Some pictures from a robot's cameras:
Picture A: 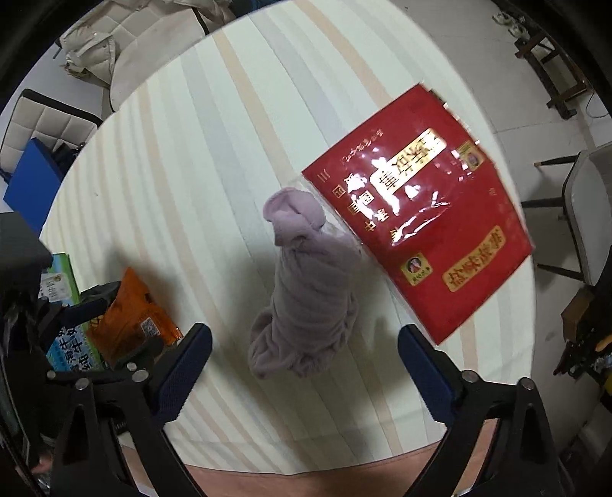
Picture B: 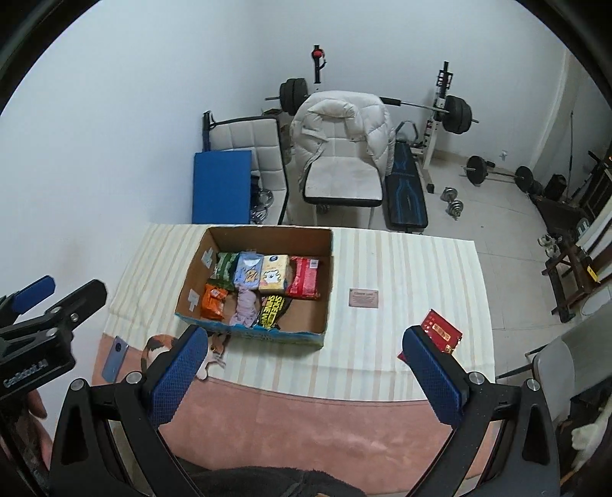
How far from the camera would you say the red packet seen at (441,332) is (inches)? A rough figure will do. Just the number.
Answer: 19
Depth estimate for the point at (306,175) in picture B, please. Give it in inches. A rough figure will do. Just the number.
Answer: 52
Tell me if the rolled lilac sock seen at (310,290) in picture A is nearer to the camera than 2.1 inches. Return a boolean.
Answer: False
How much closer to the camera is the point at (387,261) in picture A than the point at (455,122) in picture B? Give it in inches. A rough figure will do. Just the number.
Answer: 45
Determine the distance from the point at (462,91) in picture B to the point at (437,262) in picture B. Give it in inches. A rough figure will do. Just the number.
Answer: 78
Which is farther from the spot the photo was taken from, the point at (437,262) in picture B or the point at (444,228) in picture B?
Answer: point at (444,228) in picture B
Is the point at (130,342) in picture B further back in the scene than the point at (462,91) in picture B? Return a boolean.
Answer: False
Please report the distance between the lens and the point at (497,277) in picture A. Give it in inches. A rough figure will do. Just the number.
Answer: 5
